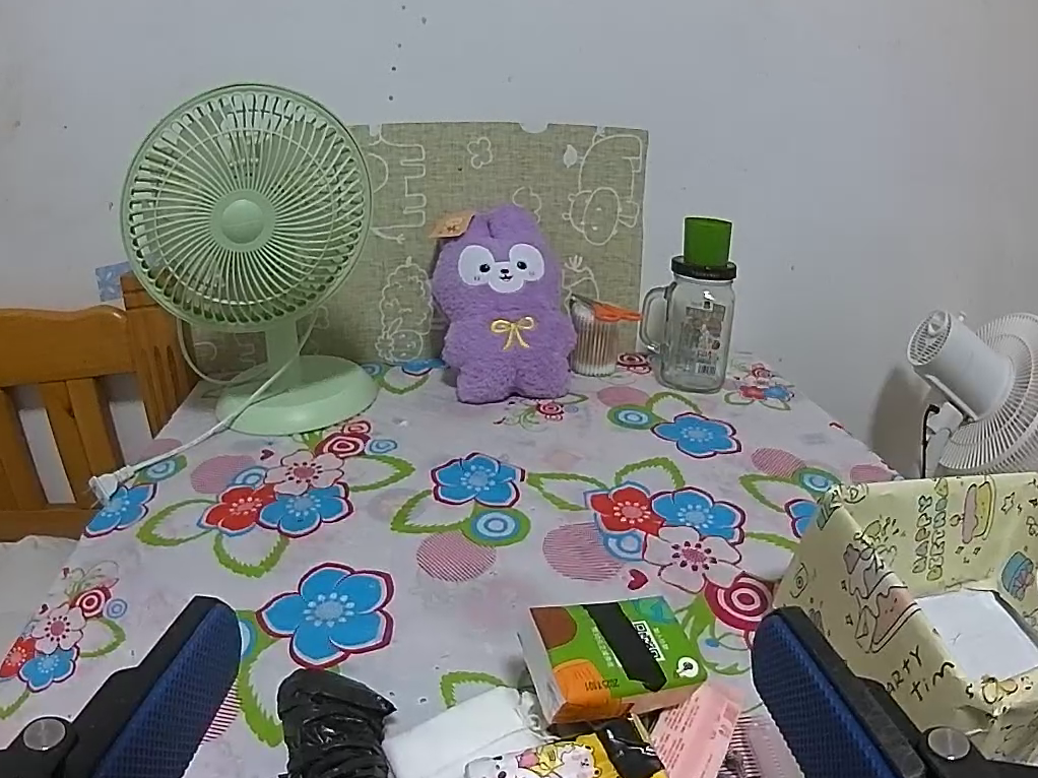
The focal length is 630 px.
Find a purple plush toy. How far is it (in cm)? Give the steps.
Location: (502, 313)
Endpoints: (442, 315), (564, 295)
Size in the image = sqrt((564 - 442)^2 + (315 - 295)^2) = 124 px
Real size ≈ 13.1 cm
Distance = focal length * real size / size in the image = 630 * 13.1 / 124 = 66.6 cm
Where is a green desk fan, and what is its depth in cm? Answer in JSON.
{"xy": [247, 243], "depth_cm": 45.6}
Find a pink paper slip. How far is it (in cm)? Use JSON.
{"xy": [692, 742], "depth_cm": 25.3}
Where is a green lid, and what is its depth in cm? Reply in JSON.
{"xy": [708, 243], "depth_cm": 60.5}
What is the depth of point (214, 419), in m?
0.596
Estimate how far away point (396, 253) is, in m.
0.703
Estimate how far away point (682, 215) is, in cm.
72.2
